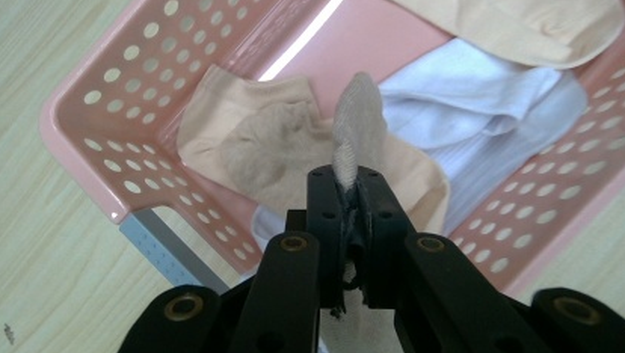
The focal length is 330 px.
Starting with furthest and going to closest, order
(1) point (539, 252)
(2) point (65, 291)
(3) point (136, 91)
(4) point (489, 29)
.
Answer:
(2) point (65, 291) → (4) point (489, 29) → (3) point (136, 91) → (1) point (539, 252)

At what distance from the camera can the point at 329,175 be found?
11.4cm

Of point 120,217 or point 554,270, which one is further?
point 554,270

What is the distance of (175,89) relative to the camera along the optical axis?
21.1 cm

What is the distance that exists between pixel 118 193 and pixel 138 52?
0.241ft

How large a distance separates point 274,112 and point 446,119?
0.10m

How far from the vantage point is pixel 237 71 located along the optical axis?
226mm

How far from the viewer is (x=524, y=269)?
0.13 metres

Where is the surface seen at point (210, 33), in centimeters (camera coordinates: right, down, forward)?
(-6.2, -8.6, 19.8)

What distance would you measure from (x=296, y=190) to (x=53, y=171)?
0.19 metres

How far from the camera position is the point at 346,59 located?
0.22 m

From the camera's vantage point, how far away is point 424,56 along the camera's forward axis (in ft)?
0.70

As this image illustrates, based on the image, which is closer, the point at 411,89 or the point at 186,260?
the point at 186,260

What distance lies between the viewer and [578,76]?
0.21 meters

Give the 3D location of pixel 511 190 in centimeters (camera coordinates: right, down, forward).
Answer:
(11.5, 0.8, 18.8)

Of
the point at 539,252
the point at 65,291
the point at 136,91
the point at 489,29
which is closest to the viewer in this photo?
the point at 539,252

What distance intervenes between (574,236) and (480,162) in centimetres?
8.2

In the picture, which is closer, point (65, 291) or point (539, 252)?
point (539, 252)

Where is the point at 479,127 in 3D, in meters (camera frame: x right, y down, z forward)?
(0.097, -0.028, 0.188)

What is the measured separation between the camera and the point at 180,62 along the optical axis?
196 millimetres

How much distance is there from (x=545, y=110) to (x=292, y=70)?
0.16m

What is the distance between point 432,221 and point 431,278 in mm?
124

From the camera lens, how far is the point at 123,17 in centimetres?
15.1
